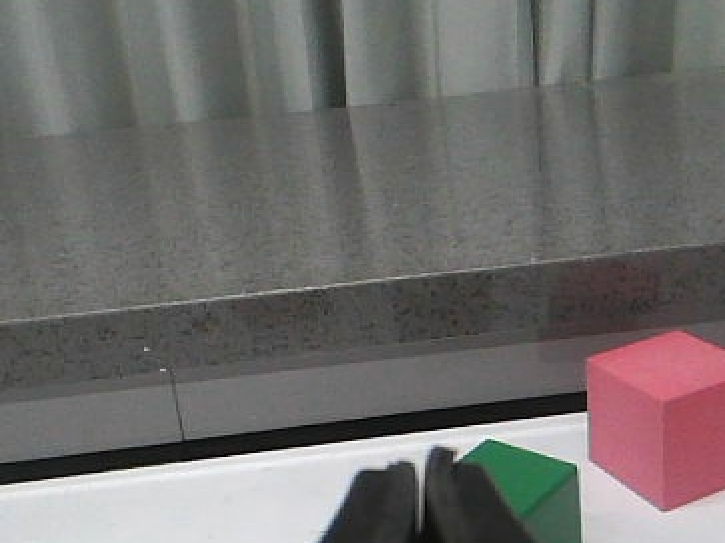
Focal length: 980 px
1. From where the camera is, is pixel (216, 352) the more distant one compared to pixel (222, 88)? Answer yes or no.
No.
2. How far is pixel (390, 24) beyond pixel (254, 294) as seen from the camera?
58.2 centimetres.
3. Pixel (526, 96) and pixel (358, 448): which one is nearer to the camera?
Pixel (358, 448).
4. Pixel (222, 88) from pixel (358, 448), distance?
67.4 centimetres.
5. Checking: how far is pixel (596, 48) from my camera right now?
111.7 centimetres.
